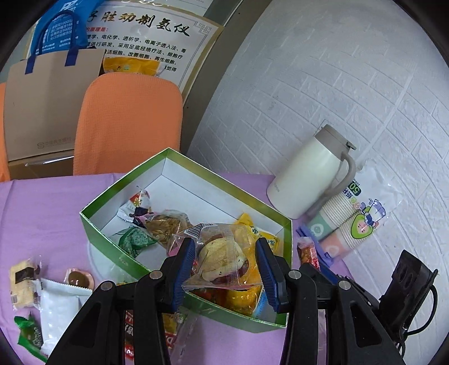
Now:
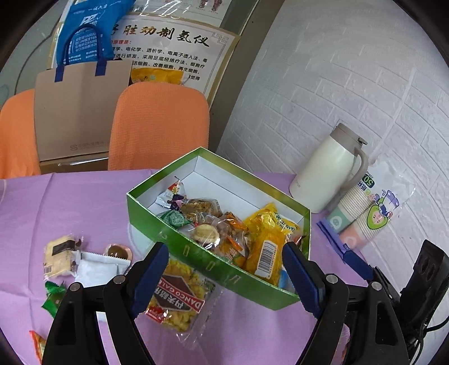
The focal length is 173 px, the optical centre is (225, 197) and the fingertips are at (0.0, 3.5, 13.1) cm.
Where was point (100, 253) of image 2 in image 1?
[61, 281]
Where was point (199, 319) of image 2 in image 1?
[174, 353]
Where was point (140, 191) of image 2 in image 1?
[95, 208]
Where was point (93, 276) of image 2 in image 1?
[56, 310]
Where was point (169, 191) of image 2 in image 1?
[131, 202]
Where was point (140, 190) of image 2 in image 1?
[95, 206]
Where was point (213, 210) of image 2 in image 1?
[182, 227]
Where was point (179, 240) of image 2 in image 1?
[139, 269]
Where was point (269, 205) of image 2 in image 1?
[244, 217]
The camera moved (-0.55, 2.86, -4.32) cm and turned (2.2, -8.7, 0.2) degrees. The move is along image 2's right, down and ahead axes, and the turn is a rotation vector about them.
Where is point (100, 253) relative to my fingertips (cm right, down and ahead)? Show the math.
Match in image 1: (61, 281)
Lens distortion: too large to triangulate
Depth ≈ 19.5 cm
Right of the camera ≈ -18.2 cm
Down from the camera ≈ 8.1 cm
Offset = (right, down, depth) - fingertips = (-18.2, 8.1, 19.5) - (0.0, 3.5, 13.1) = (-18.2, 4.6, 6.4) cm
Would closing now pinch that exact spot? no
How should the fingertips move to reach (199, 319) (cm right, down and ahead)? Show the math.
Match in image 1: (174, 353)
Lens distortion: too large to triangulate
Depth ≈ 18.4 cm
Right of the camera ≈ -3.3 cm
Down from the camera ≈ 15.9 cm
Offset = (right, down, depth) - fingertips = (-3.3, 15.9, 18.4) - (0.0, 3.5, 13.1) = (-3.3, 12.4, 5.3) cm
Would closing now pinch that exact spot? no
